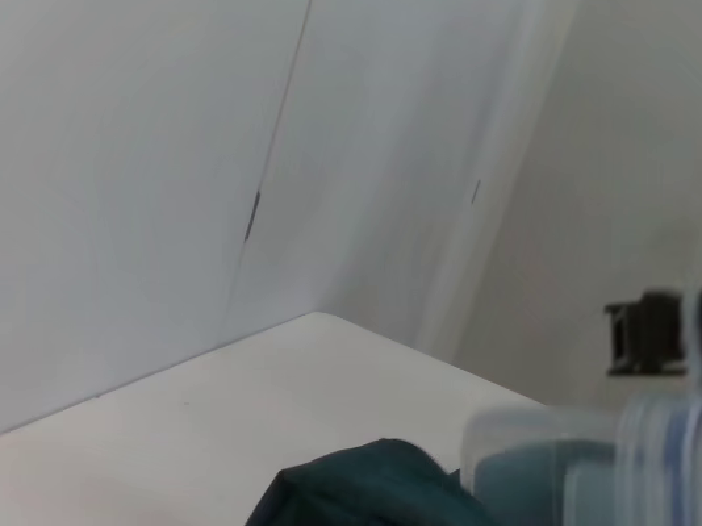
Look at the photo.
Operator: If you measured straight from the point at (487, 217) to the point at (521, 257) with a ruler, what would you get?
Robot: The segment joining the point at (487, 217) and the point at (521, 257) has a length of 202 millimetres.
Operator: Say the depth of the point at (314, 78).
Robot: In this image, the depth of the point at (314, 78) is roughly 682 millimetres.
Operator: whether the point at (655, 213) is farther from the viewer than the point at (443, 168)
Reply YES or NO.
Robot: YES
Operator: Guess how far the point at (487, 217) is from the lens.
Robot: Looking through the camera, the point at (487, 217) is about 1592 millimetres away.
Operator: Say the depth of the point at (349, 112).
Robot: The depth of the point at (349, 112) is 772 millimetres.
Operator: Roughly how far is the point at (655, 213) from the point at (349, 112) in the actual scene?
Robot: The point at (349, 112) lies at a distance from the point at (655, 213) of about 1051 millimetres.
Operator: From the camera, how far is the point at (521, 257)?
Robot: Looking through the camera, the point at (521, 257) is about 1750 millimetres away.
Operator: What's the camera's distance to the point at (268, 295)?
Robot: The camera is separated from the point at (268, 295) by 766 millimetres.
